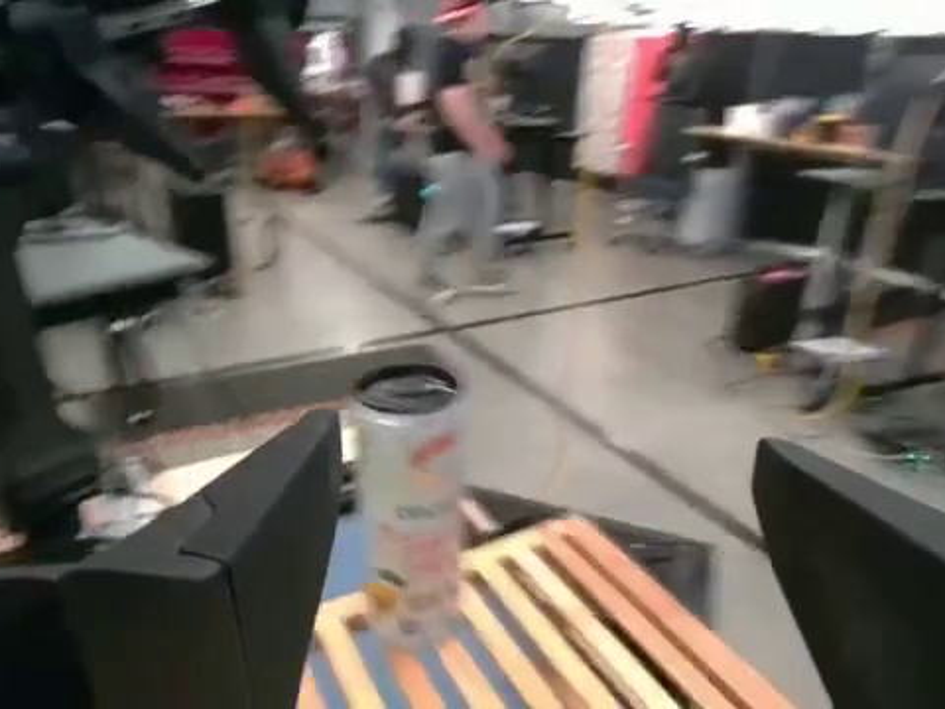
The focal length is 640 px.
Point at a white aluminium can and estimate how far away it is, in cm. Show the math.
Pixel: (410, 406)
Opposite edges: (364, 508), (458, 501)
Size in pixels = √((458 - 364)² + (508 - 501)²) = 94 px
Actual size ≈ 5.0 cm
Depth = focal length · actual size / size in pixels = 640 · 5.0 / 94 = 34.0 cm
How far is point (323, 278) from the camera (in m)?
3.868
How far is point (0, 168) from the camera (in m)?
0.477
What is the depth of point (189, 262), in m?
1.066
